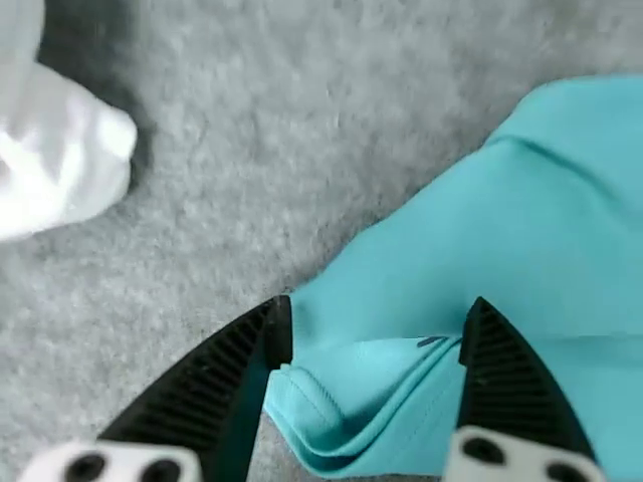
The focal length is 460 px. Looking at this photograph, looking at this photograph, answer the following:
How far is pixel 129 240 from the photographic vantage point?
0.159 meters

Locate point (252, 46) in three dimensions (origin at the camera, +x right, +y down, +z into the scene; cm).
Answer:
(-1.8, -5.9, 14.5)

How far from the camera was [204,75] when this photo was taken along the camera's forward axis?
0.147 metres

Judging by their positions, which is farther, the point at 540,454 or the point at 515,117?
the point at 515,117

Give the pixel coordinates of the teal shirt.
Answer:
(522,220)

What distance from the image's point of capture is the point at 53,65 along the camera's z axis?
145mm

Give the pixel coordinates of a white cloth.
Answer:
[60, 171]

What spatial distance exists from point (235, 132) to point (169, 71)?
0.027 meters

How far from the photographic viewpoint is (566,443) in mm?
78

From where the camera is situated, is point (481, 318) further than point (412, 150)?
No

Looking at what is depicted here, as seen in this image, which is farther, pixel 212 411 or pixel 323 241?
pixel 323 241

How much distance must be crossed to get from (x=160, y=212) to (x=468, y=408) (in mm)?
114

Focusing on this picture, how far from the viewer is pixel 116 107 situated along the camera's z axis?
0.486ft

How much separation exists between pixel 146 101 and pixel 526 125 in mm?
119

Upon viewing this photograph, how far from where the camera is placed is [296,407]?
15.0cm

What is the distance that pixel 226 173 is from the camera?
6.06 inches

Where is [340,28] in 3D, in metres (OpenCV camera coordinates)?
(0.010, -0.065, 0.144)

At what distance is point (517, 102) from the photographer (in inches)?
5.90

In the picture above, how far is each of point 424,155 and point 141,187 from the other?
3.79 inches

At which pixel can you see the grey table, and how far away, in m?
(281, 121), 0.151 m
